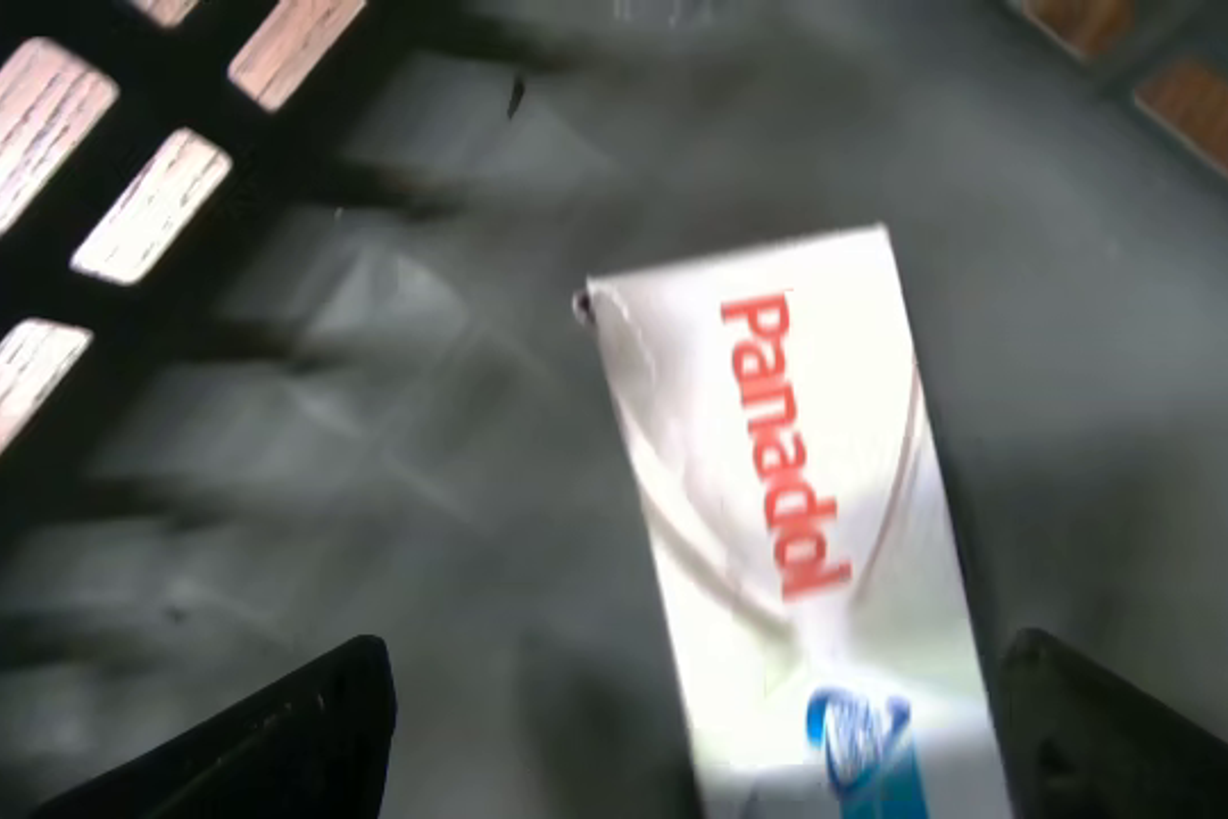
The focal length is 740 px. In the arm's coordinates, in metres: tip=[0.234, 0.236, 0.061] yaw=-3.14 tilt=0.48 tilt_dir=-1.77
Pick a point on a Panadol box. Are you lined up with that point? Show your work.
Panadol box: pixel (797, 524)
Spot straight below the gripper: (673, 596)
Offset right in the picture ≈ 0.023 m
Offset up in the picture ≈ 0.013 m
Picture right, in the arm's axes = (cos(yaw), sin(yaw)) = (cos(-3.14), sin(-3.14)) = (-1.000, -0.002)
Picture up, in the arm's axes = (-sin(yaw), cos(yaw)) = (0.002, -1.000)
Move = offset right · picture right + offset up · picture up = 0.023 · (-1.000, -0.002) + 0.013 · (0.002, -1.000) = (-0.023, -0.013) m
Goal = tip + move = (0.234, 0.236) + (-0.023, -0.013) = (0.211, 0.223) m
Distance to move = √((-0.023)² + (-0.013)²) = 0.026 m
Lined up (within 0.02 m)? 0.026 ≥ 0.02, so no
